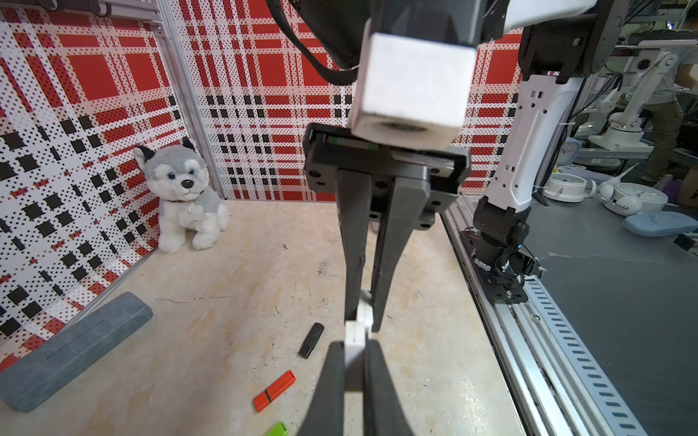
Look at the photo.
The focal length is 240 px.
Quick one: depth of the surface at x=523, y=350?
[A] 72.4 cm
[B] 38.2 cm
[B] 38.2 cm

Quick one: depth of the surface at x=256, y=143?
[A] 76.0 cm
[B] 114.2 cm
[A] 76.0 cm

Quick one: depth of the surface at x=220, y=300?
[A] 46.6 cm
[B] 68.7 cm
[A] 46.6 cm

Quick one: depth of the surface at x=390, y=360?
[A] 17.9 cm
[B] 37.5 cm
[B] 37.5 cm

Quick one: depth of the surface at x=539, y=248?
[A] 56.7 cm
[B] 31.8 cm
[A] 56.7 cm

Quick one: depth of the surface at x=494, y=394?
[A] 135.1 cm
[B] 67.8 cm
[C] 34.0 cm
[C] 34.0 cm

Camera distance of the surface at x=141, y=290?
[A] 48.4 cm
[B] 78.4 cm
[A] 48.4 cm

